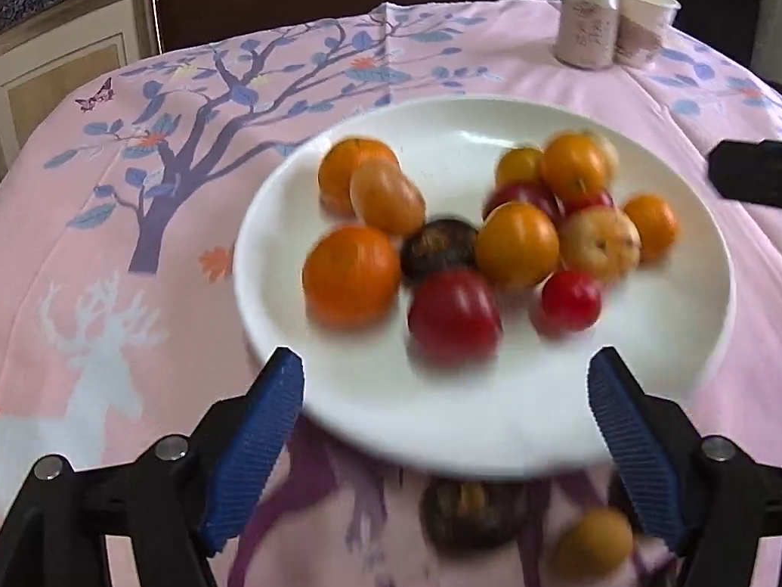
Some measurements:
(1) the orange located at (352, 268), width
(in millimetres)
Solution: around 44 mm
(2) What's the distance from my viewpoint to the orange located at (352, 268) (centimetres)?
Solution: around 19.6 cm
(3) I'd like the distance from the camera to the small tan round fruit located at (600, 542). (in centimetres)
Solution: around 13.0 cm
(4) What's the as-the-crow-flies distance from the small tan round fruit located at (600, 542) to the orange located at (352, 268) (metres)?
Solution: around 0.147 m
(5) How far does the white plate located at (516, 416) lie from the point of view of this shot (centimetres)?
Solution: around 18.3 cm
